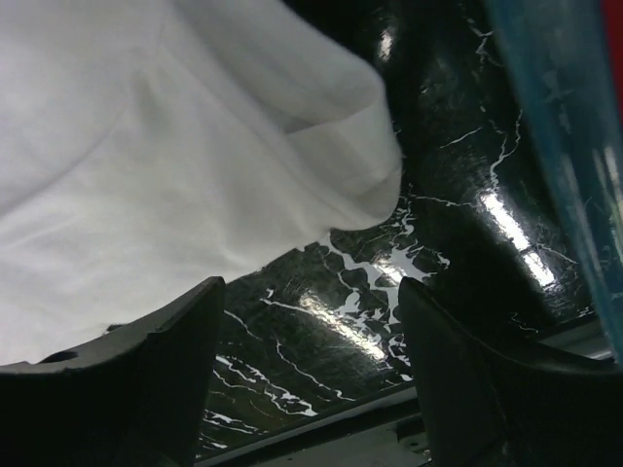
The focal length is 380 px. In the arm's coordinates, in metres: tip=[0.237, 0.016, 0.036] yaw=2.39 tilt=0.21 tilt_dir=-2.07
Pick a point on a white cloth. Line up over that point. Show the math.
White cloth: pixel (189, 140)
Spot straight below the gripper: (314, 237)
Gap right in the picture ≈ -0.046 m
Gap up in the picture ≈ 0.049 m
Picture right, in the arm's axes = (cos(yaw), sin(yaw)) = (cos(2.39), sin(2.39)) = (-0.731, 0.683)
Picture up, in the arm's axes = (-sin(yaw), cos(yaw)) = (-0.683, -0.731)
Move = gap right × picture right + gap up × picture up = -0.046 × (-0.731, 0.683) + 0.049 × (-0.683, -0.731) = (0.000, -0.067) m
Target = tip + move = (0.237, 0.016) + (0.000, -0.067) = (0.237, -0.051) m
Length of the move = √(0.000² + (-0.067)²) = 0.067 m
Lined up before the move (within 0.02 m)? 0.067 ≥ 0.02, so no
